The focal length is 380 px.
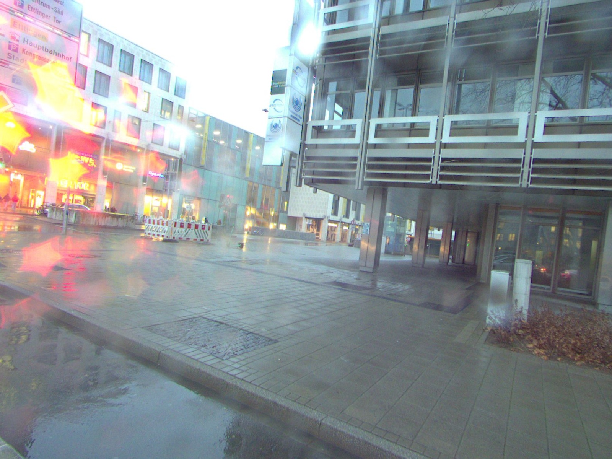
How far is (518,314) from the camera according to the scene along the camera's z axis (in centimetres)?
617

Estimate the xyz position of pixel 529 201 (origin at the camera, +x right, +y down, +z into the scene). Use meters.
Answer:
(8.42, -1.02, 13.83)

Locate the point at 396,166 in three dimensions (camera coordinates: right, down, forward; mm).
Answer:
(3235, -2122, 13254)

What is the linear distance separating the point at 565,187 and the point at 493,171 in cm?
231

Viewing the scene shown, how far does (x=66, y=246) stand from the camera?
12514 mm

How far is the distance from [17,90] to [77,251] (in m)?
4.40

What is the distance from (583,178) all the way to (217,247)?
53.9 feet

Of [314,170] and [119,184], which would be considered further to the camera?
[119,184]

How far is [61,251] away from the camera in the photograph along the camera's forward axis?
11329 mm

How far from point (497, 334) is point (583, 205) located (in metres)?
9.42

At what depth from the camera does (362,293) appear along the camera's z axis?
30.5ft

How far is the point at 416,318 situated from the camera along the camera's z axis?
6979mm

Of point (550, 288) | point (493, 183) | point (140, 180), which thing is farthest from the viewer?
point (140, 180)

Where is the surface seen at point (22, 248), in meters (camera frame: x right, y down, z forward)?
(-7.86, 0.52, 10.88)

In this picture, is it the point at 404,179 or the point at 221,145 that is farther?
the point at 221,145

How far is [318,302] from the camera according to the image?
7.48m

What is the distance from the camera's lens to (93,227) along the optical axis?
24.5m

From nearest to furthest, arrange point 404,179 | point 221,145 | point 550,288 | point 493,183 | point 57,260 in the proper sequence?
point 57,260 → point 493,183 → point 404,179 → point 550,288 → point 221,145

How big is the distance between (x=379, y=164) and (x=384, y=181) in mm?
570

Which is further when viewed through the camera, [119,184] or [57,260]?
[119,184]

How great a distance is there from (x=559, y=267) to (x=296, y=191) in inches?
2678

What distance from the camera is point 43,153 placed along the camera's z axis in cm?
4396

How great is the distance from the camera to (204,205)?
2046 centimetres
